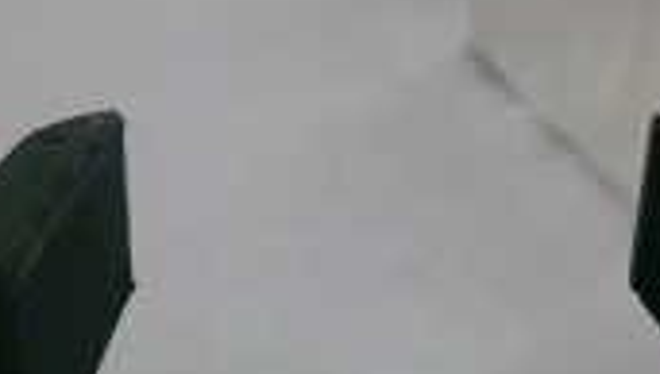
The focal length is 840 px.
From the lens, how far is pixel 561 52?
24.8cm

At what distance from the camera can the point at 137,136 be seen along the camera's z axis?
26.9 cm

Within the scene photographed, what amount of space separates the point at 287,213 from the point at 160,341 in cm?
5.4

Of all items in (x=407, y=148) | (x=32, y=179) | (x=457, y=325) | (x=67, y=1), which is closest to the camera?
(x=32, y=179)

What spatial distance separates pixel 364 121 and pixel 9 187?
0.199m

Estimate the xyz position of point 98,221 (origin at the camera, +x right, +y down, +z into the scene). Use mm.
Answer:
(-24, 4, 88)

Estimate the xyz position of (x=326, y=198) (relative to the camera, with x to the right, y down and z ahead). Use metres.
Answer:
(-0.001, 0.003, 0.250)

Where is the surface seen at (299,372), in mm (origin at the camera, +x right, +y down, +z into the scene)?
(-8, 45, 210)

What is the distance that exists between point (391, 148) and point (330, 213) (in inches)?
1.32

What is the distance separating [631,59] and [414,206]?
72 mm

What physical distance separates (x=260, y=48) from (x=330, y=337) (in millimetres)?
124

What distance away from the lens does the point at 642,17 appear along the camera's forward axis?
0.689 feet

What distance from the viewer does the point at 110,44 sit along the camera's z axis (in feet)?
0.997

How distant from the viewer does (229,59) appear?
29.6cm

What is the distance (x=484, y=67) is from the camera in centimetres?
29.3

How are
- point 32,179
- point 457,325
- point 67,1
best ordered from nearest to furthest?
point 32,179
point 457,325
point 67,1

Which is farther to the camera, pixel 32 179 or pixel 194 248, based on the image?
pixel 194 248

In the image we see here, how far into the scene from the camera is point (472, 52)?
0.299m

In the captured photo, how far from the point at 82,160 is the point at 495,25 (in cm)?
21.3

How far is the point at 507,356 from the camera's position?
21.3 centimetres

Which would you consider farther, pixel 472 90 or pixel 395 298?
pixel 472 90

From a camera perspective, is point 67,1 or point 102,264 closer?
point 102,264

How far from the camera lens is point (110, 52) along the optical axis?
0.300 meters
